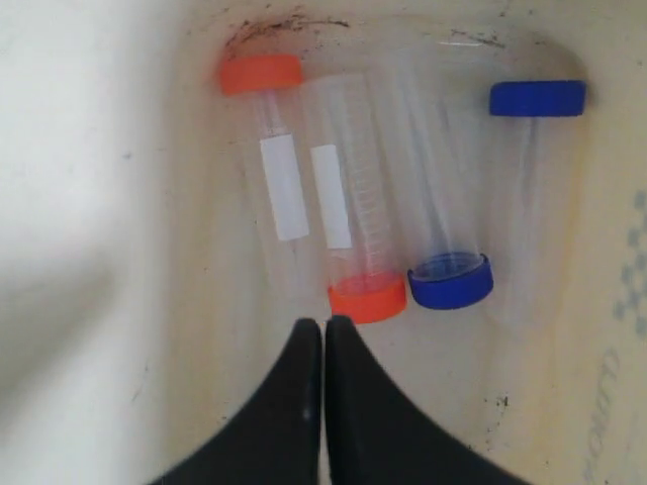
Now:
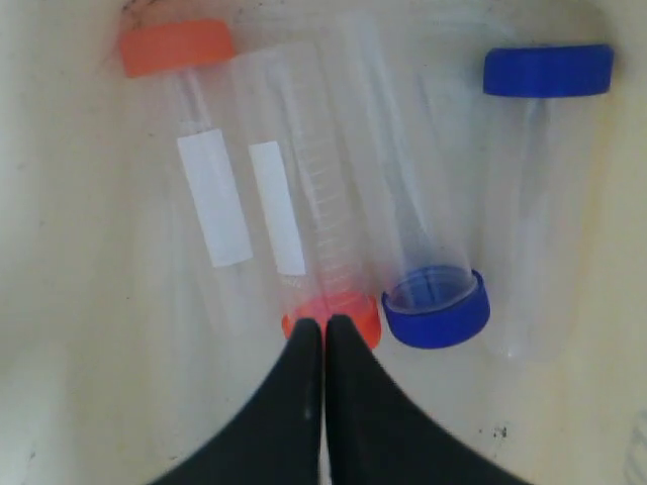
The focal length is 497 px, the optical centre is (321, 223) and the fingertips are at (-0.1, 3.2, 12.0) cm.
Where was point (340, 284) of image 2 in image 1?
[376, 259]
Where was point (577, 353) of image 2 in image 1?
[564, 322]
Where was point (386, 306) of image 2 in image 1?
[410, 277]
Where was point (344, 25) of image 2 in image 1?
[385, 63]
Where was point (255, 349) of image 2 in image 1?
[304, 312]
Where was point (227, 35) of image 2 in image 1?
[298, 67]
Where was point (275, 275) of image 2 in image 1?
[325, 250]
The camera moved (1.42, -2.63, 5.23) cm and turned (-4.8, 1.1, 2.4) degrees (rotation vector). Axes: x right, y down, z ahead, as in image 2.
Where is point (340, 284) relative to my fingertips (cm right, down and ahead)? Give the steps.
Same point in image 1: (376, 259)
Lens distortion: small
Corrected for the turn = (376, 259) rotated by (4.8, -1.1, -2.4) degrees = (367, 215)
Parallax in y = 215 - 284 = -69 px
Pixels from centre = 215 - 223 = -8 px
Depth = (focal length · move down - pixels from centre · move ahead) / parallax = (497 · (-2.63) - (-8) · 5.23) / (-69) = (-1307.11 - (-41.84)) / (-69) = -1265.27 / (-69) = 18.3 cm
Right of the camera = (x - centre x) · depth / focal length = (340 - 321) · 18.3 / 497 = 0.7 cm
Down from the camera = (y - centre y) · depth / focal length = (284 - 223) · 18.3 / 497 = 2.2 cm
Offset = (right, down, depth) - fingertips = (0.7, 2.2, 18.3) - (-0.1, 3.2, 12.0) = (0.8, -1.0, 6.3) cm
Would the fingertips close on that exact spot? no
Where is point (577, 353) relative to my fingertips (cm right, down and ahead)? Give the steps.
Same point in image 1: (564, 322)
Lens distortion: small
Corrected for the turn = (564, 322) rotated by (4.8, -1.1, -2.4) degrees = (552, 269)
Parallax in y = 269 - 353 = -84 px
Pixels from centre = 269 - 223 = 46 px
Depth = (focal length · move down - pixels from centre · move ahead) / parallax = (497 · (-2.63) - 46 · 5.23) / (-84) = (-1307.11 - 240.58) / (-84) = -1547.69 / (-84) = 18.4 cm
Right of the camera = (x - centre x) · depth / focal length = (577 - 321) · 18.4 / 497 = 9.5 cm
Down from the camera = (y - centre y) · depth / focal length = (353 - 223) · 18.4 / 497 = 4.8 cm
Offset = (right, down, depth) - fingertips = (9.5, 4.8, 18.4) - (-0.1, 3.2, 12.0) = (9.6, 1.6, 6.4) cm
Would the fingertips close on that exact spot? no
